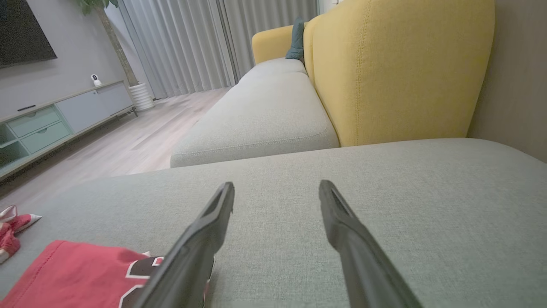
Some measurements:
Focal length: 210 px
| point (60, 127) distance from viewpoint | 1939 millimeters |
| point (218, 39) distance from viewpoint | 3333 millimeters |
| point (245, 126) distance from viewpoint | 707 millimeters |
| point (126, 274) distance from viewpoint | 192 millimeters |
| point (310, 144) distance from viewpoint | 631 millimeters |
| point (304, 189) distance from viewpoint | 335 millimeters |
